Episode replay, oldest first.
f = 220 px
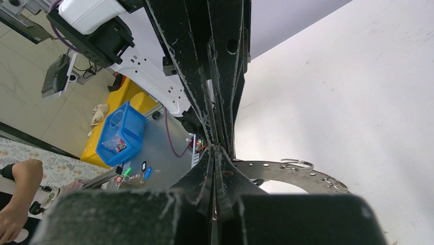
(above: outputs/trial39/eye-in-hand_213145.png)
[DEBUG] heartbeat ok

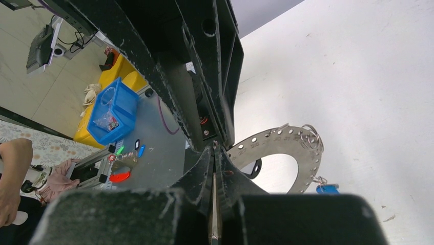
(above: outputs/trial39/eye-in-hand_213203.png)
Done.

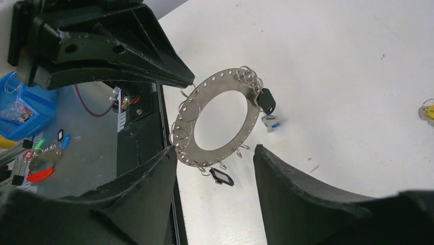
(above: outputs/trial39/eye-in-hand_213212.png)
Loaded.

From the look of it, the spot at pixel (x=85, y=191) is five hundred twenty-three millimetres from the camera.
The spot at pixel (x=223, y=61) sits five hundred five millimetres from the camera.
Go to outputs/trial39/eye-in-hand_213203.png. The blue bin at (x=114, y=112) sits eight hundred six millimetres from the camera.
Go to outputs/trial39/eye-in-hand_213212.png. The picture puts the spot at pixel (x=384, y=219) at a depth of thirty-eight millimetres.
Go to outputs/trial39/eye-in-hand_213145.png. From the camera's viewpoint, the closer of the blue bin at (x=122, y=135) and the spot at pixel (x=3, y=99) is the blue bin at (x=122, y=135).
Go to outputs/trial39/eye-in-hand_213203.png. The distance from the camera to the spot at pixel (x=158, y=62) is one hundred thirty-two millimetres.
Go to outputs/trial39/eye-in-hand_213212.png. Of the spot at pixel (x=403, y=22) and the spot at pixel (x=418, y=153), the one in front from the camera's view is the spot at pixel (x=418, y=153).
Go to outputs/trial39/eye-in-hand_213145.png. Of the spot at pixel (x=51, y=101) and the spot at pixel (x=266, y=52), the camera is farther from the spot at pixel (x=51, y=101).
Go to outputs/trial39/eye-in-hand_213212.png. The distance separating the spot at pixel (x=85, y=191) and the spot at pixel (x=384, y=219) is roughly six hundred fourteen millimetres.
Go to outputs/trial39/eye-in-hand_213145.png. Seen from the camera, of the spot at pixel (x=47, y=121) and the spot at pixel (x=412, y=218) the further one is the spot at pixel (x=47, y=121).
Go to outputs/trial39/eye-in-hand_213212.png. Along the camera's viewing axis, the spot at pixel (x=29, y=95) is six hundred eighty-seven millimetres out.
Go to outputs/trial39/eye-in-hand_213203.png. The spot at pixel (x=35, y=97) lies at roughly two thousand three hundred eleven millimetres from the camera.
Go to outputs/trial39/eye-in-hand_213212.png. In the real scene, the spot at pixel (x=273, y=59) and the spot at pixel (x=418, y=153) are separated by two hundred seventy-seven millimetres, point to point.
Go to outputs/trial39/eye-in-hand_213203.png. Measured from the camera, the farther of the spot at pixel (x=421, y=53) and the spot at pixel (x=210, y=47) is the spot at pixel (x=421, y=53).
